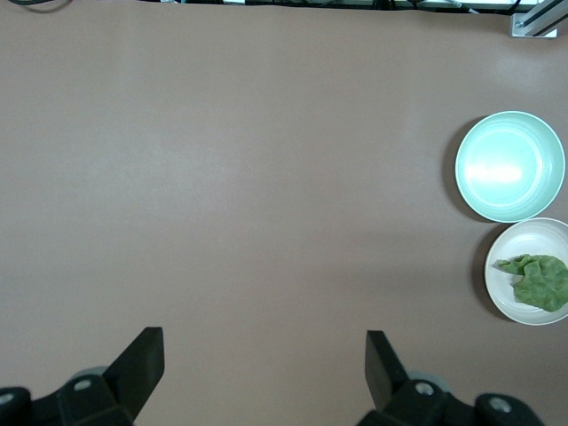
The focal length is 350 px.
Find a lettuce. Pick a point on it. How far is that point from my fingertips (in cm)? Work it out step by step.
Where the fingertips would meet: pixel (265, 346), depth ≈ 16.4 cm
Lettuce: pixel (537, 280), depth ≈ 62.7 cm
Ahead = object depth - fingertip depth = 62.7 - 16.4 = 46.3 cm
Right of the fingertips ≈ 47.1 cm
Down from the fingertips ≈ 5.4 cm
Distance = √(ahead² + right² + down²) = √(46.3² + 47.1² + 5.4²) = 66.3 cm
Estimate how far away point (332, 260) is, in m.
0.64
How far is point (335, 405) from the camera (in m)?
0.65
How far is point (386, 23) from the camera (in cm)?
61.7
